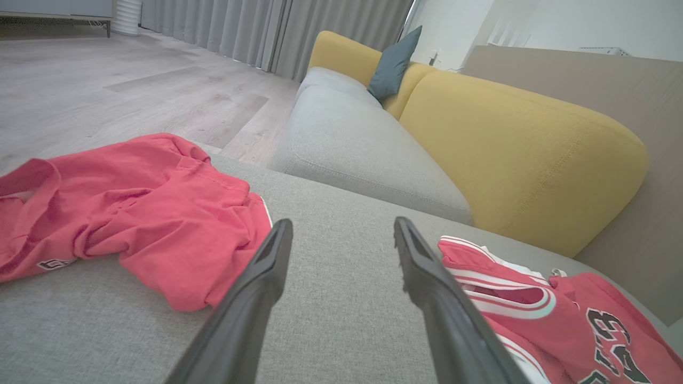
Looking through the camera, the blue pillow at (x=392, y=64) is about one thousand seven hundred sixty-two millimetres away.
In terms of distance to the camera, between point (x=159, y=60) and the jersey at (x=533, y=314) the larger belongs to point (x=159, y=60).
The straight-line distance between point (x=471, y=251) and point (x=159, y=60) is two thousand seven hundred twenty-seven millimetres.
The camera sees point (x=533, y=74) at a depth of one thousand one hundred fifteen millimetres.
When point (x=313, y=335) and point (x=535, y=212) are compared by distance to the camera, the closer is point (x=313, y=335).
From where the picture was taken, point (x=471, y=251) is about three hundred twenty millimetres away.
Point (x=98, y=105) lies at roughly one thousand one hundred thirty-seven millimetres from the camera.
